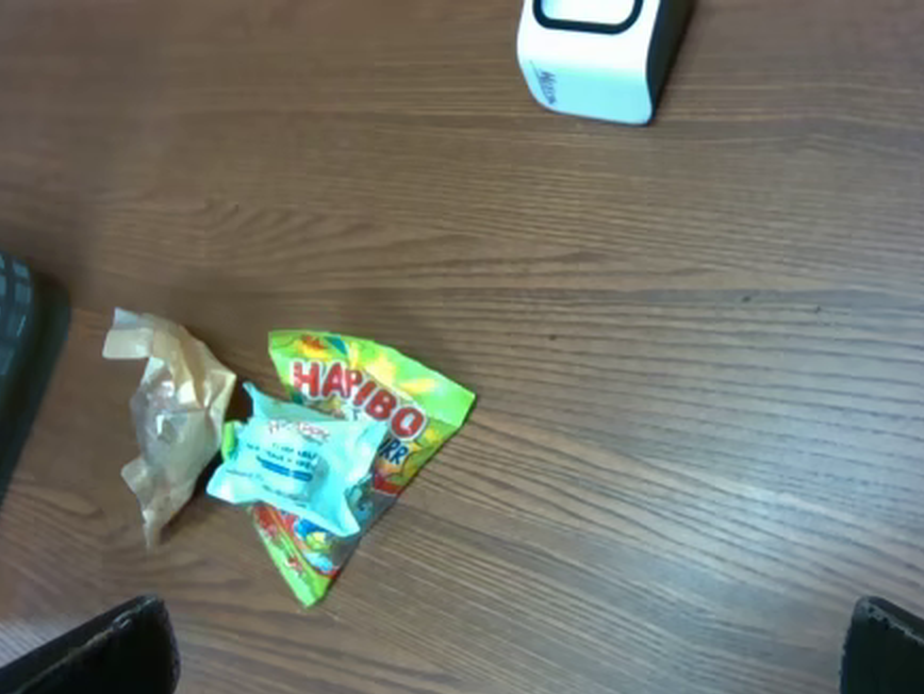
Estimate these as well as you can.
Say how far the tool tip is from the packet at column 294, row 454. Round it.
14 inches in a straight line.

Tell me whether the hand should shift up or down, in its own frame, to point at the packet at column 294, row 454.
The gripper should go down.

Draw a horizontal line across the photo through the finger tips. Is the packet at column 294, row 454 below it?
No.

